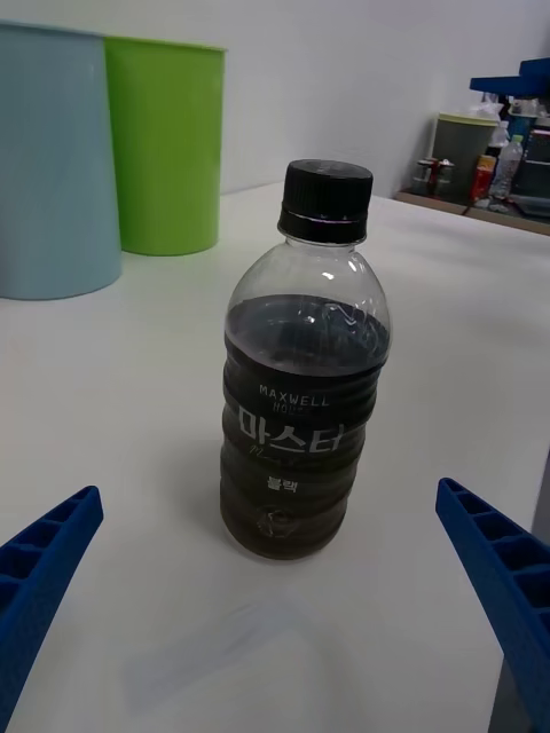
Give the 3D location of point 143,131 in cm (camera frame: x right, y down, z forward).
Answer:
(-13.8, -25.4, 47.8)

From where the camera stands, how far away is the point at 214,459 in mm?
282

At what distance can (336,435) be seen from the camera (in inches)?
7.14

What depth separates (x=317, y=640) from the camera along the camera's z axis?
19.6 centimetres

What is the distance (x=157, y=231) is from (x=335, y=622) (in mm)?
475

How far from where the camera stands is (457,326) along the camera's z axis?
0.460 m

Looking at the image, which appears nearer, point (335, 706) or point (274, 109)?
point (335, 706)

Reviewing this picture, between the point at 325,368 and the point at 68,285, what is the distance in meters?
0.375

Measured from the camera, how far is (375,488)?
0.893 ft

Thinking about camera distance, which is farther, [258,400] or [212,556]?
[212,556]

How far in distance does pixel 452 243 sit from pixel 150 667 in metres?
0.691

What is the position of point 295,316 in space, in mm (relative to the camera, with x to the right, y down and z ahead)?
(8, -19, 161)

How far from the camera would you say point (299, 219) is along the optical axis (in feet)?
0.499

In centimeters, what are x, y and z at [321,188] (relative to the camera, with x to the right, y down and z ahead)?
(1.5, -5.8, 14.4)

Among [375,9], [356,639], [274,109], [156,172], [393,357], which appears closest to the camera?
[356,639]

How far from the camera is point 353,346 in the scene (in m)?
0.163

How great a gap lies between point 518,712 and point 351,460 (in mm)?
118

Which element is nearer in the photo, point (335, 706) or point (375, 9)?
point (335, 706)

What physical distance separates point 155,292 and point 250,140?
48.0 centimetres

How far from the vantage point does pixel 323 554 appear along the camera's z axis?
23.2 centimetres

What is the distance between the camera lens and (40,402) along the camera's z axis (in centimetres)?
32.0

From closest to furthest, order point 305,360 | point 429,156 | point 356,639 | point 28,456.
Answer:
point 305,360, point 356,639, point 28,456, point 429,156

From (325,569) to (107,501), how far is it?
0.410ft
